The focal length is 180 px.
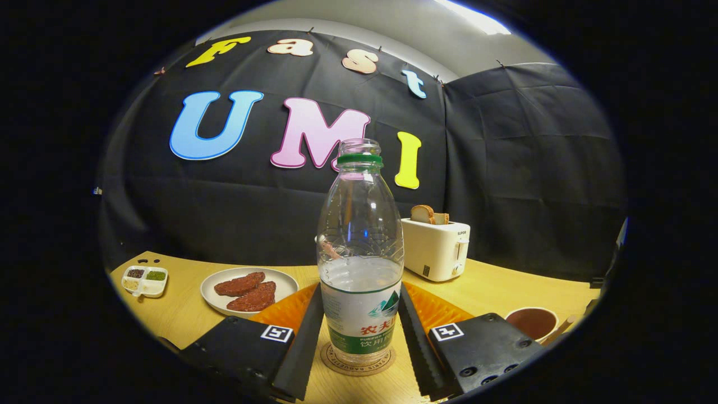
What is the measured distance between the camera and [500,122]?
2.364ft

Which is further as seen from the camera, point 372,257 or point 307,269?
point 307,269

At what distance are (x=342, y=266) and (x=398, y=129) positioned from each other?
80.0cm

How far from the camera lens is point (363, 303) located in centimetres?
9.8

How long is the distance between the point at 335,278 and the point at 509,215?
0.95 meters

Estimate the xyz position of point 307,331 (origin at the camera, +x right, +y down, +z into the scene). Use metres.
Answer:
(-0.031, 0.076, 0.075)

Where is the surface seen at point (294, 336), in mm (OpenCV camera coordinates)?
(-36, 73, 65)

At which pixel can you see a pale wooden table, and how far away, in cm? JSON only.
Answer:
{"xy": [494, 291], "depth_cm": 31.9}

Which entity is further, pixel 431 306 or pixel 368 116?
pixel 368 116

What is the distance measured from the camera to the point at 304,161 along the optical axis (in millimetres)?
525

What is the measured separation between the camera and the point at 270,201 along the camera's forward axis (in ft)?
1.56

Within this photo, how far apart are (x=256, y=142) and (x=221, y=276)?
0.42 m

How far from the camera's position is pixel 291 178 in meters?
0.51

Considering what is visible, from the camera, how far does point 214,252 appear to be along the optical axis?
388 millimetres

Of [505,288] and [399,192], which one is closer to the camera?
[505,288]

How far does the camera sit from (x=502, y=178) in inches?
29.33

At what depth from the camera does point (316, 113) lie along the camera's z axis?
53.2cm

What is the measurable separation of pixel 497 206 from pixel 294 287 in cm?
94.6
